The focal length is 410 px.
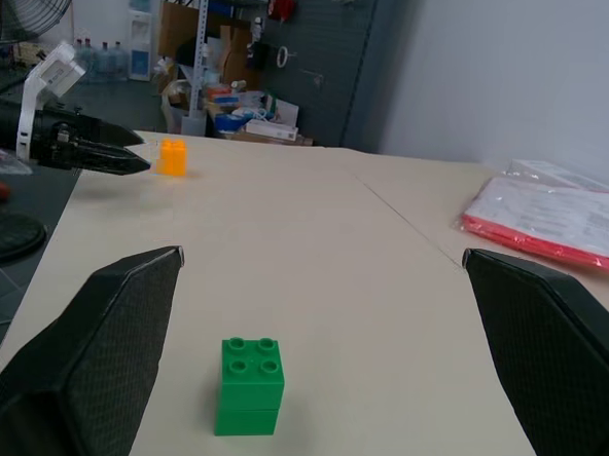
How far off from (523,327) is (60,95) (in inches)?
16.80

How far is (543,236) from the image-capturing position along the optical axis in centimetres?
49.5

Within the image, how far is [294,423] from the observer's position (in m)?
0.225

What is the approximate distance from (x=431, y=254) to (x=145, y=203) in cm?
31.5

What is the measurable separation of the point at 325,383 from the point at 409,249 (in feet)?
0.771

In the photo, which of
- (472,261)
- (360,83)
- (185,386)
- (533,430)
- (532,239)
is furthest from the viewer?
(360,83)

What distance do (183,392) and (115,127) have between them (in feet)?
1.046

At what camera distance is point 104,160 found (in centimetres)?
38.7

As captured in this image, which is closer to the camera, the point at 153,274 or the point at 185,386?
the point at 153,274

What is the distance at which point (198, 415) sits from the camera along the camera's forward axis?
0.219m

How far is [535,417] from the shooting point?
7.3cm

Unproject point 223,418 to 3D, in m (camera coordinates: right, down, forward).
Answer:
(-0.041, 0.096, 0.205)

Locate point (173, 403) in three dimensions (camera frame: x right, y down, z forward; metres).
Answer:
(-0.072, 0.096, 0.222)

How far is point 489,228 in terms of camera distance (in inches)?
20.22

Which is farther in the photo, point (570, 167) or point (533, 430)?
point (570, 167)

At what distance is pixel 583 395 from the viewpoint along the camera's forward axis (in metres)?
0.062

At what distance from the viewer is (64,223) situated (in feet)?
1.203

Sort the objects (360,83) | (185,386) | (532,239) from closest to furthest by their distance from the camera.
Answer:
(185,386) < (532,239) < (360,83)

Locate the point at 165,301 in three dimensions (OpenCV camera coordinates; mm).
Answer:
(-30, 16, 88)

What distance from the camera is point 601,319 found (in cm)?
6.5

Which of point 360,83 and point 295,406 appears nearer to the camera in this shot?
point 295,406

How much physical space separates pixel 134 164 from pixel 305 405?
11.50 inches
